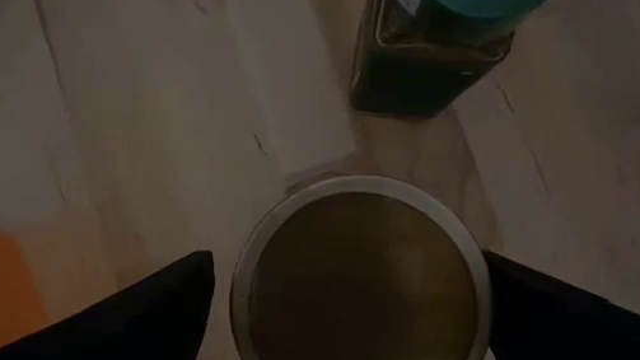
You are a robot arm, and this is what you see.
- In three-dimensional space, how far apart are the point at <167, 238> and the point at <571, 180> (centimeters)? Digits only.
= 20.1
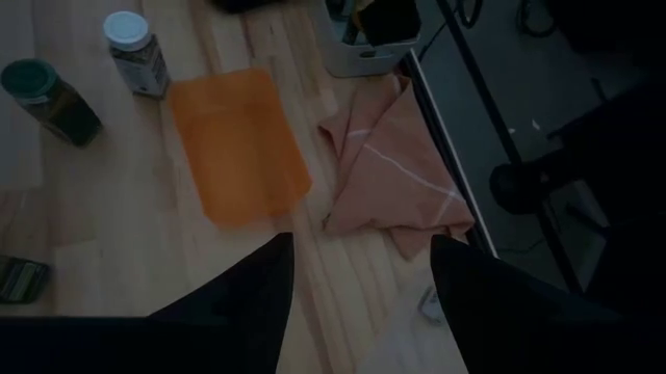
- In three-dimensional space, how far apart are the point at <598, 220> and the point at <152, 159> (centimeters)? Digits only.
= 195.9
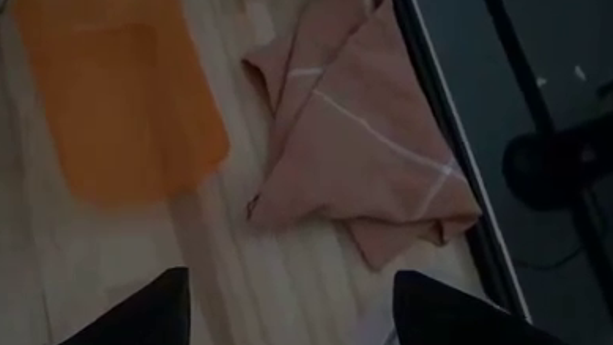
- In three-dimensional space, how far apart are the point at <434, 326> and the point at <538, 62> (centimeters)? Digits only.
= 189.8
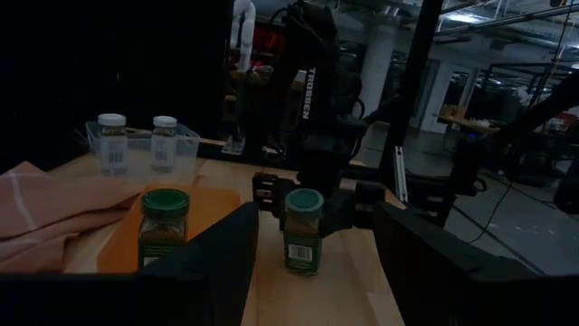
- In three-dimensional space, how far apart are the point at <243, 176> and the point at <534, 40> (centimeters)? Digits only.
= 518.9
